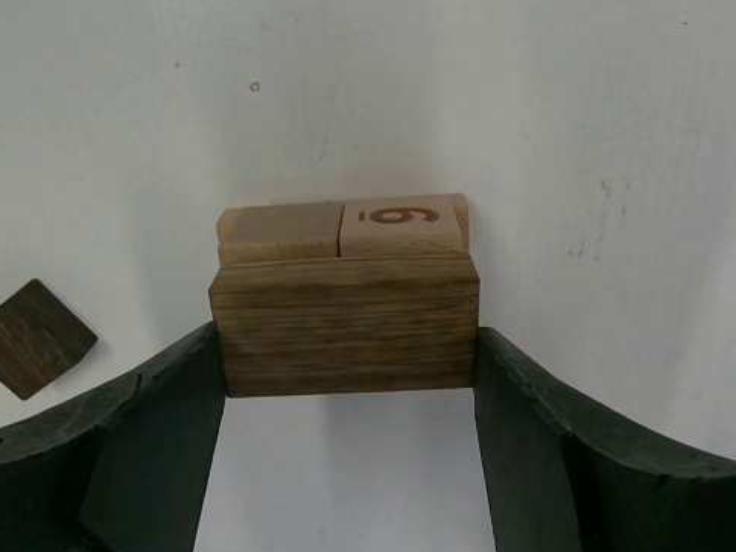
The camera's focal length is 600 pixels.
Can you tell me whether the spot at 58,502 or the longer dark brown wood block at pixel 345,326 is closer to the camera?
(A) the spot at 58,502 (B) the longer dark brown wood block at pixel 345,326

(A)

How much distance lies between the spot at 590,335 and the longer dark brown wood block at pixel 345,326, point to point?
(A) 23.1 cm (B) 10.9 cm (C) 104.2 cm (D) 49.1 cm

(B)

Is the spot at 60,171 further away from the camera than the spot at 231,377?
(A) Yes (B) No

(A)

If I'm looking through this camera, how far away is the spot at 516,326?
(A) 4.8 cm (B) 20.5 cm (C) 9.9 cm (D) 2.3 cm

(B)

